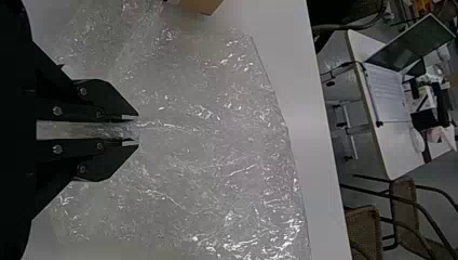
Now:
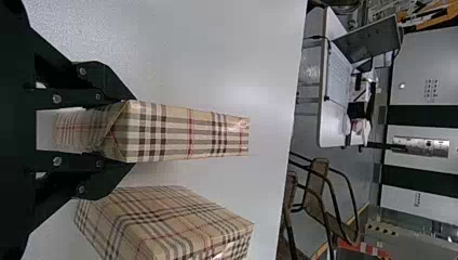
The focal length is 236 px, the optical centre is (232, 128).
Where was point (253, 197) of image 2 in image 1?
out of view
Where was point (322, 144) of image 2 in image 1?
[390, 175]
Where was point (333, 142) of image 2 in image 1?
[406, 166]
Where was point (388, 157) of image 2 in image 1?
out of view
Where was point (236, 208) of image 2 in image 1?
out of view
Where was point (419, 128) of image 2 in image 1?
out of view
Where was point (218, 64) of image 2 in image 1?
[229, 180]
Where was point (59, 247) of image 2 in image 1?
out of view
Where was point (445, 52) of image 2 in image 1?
out of view
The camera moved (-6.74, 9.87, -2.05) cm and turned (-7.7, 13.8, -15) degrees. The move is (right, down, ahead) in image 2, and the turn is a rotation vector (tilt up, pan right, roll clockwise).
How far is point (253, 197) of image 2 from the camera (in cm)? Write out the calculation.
Same point in image 1: out of view, so can't triangulate
Depth by eye ≈ 39.9 cm
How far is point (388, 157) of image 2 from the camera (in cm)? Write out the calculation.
Same point in image 1: out of view, so can't triangulate
Depth by eye ≈ 852.7 cm
